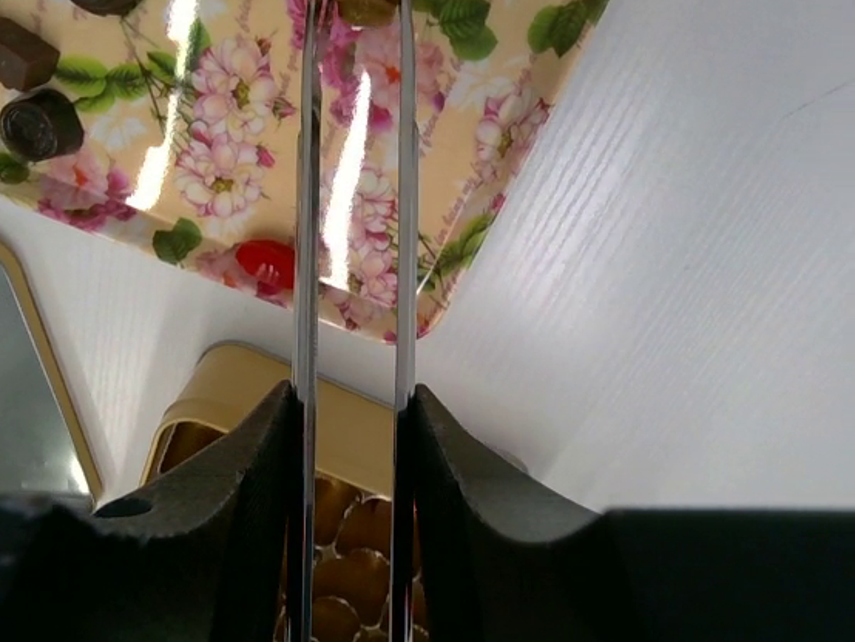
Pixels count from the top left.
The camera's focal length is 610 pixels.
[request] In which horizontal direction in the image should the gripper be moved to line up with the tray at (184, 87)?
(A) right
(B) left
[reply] B
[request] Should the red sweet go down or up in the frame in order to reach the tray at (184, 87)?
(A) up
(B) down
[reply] A
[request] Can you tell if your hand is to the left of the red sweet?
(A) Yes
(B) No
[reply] B
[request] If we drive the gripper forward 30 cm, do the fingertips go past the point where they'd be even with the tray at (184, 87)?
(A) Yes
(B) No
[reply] A
